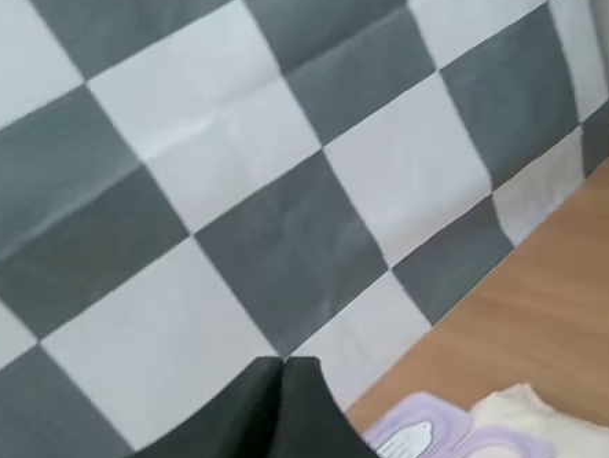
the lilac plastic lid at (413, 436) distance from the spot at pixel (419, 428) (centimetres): 0.9
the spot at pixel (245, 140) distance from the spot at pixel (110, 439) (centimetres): 29.5
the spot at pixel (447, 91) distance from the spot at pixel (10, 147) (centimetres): 41.9
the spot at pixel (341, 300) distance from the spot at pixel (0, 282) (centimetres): 31.0
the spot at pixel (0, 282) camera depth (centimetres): 42.8
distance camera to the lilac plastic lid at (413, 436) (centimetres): 39.6
